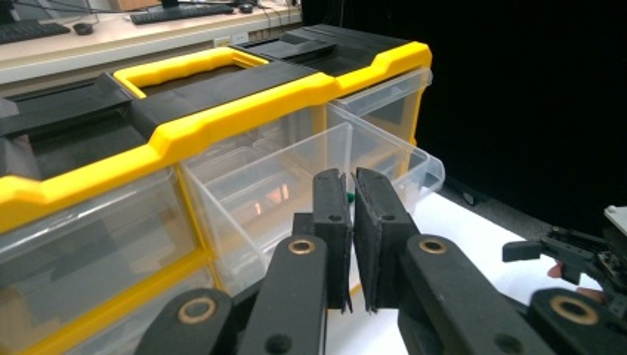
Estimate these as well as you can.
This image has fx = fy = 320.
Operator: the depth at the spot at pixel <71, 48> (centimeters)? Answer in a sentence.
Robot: The camera is separated from the spot at pixel <71, 48> by 109.4 centimeters.
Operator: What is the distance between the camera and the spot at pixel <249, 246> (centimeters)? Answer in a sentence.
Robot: Along the camera's viewing axis, the spot at pixel <249, 246> is 14.2 centimeters out.
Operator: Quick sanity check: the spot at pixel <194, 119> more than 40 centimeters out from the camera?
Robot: No
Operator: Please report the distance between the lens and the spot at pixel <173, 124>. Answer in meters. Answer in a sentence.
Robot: The spot at pixel <173, 124> sits 0.180 meters from the camera.
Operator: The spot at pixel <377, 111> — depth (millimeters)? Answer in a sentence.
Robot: Relative to the camera, the spot at pixel <377, 111> sits at a depth of 314 millimeters.
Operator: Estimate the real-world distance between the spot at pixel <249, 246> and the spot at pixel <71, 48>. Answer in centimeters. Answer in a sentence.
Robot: The distance from the spot at pixel <249, 246> to the spot at pixel <71, 48> is 133.4 centimeters.
